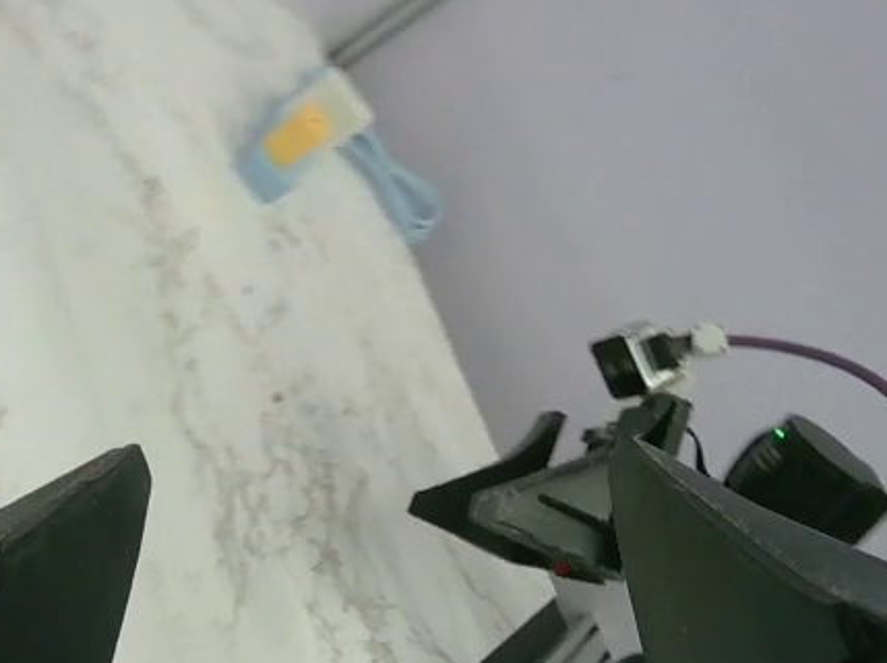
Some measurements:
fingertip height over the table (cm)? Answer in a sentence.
The tips are 22.3cm up.
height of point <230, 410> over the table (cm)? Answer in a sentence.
Its height is 0.0cm.
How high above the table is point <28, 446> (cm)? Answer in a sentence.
Its height is 0.0cm.
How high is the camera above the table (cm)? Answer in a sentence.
The camera is at 29.4cm.
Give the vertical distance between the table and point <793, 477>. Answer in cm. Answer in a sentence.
It's 26.8cm up.
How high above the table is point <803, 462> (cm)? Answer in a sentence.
Its height is 27.6cm.
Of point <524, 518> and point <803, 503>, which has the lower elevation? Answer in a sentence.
It's point <524, 518>.
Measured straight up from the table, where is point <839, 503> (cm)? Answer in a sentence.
Its height is 28.3cm.
